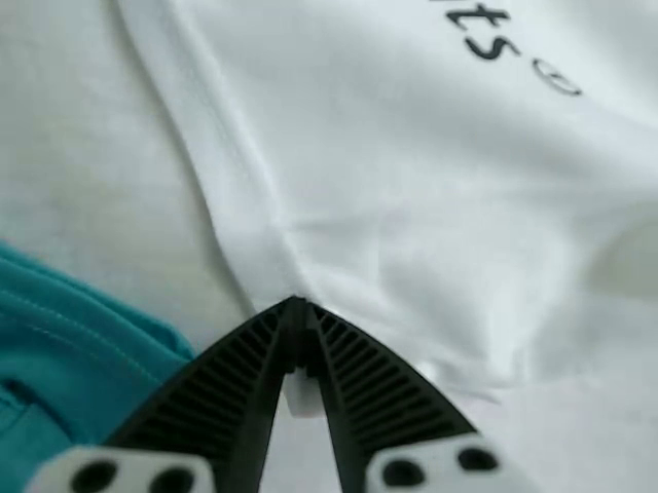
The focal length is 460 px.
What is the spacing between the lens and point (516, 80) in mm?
114

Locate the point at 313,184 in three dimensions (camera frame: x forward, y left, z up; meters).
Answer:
(0.121, 0.004, 0.017)

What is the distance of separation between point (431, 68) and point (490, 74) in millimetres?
15

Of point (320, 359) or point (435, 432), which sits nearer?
point (435, 432)

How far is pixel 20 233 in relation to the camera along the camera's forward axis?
128mm

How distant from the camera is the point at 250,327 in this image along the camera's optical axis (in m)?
0.111

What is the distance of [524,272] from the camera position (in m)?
0.123

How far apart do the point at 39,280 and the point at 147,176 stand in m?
0.040

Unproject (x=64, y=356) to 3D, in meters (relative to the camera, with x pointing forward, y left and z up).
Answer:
(0.127, 0.072, -0.030)

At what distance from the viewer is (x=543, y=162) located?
0.380ft

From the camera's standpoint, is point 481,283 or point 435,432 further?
point 481,283

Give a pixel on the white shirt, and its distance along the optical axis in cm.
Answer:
[411,184], 12.0 cm

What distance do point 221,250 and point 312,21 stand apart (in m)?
0.062

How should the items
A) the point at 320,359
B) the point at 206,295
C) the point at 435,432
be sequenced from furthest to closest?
1. the point at 206,295
2. the point at 320,359
3. the point at 435,432

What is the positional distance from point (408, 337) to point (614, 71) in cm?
8.3

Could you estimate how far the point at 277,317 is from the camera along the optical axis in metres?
0.117

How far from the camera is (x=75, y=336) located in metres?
0.125

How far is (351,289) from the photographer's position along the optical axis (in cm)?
12.5
